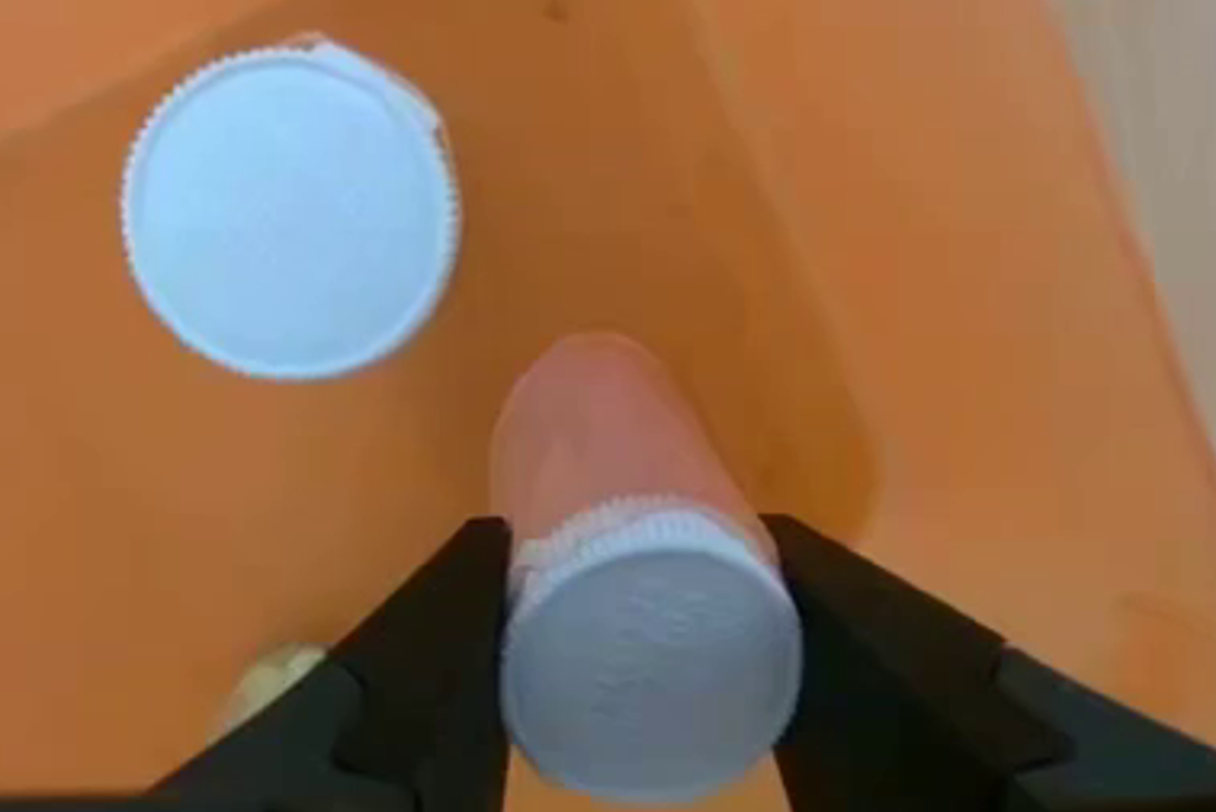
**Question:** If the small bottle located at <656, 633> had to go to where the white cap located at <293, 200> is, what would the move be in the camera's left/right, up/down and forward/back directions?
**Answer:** 0.029m to the left; 0.035m up; 0.002m back

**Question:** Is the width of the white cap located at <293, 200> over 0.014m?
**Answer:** yes

